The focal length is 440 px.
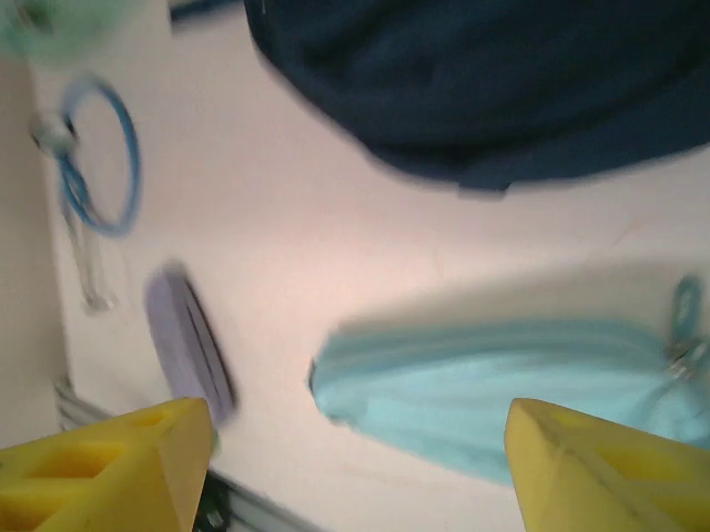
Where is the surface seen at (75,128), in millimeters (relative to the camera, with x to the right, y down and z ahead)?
(-339, -168, 530)

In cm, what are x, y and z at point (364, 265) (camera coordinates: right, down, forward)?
(0.9, 0.1, 30.8)

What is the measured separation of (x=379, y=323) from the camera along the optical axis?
1.010 ft

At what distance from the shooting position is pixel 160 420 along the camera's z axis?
7.9 centimetres

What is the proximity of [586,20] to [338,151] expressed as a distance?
0.189m

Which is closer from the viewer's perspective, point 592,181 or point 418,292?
point 592,181

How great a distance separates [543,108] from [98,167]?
513 millimetres

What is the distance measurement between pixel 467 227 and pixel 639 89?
0.122 meters

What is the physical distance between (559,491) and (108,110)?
55.3 centimetres

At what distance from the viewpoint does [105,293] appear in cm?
54.2

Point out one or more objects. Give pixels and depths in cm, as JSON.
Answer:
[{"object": "light-blue pencil case", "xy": [499, 382], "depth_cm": 22.3}]

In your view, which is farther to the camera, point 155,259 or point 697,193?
point 155,259

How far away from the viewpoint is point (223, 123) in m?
0.375

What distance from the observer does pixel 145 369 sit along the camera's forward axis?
51.0cm

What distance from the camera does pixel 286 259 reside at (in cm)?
35.2

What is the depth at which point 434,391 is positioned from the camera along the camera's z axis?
9.80 inches

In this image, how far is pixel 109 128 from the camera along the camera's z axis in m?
0.485
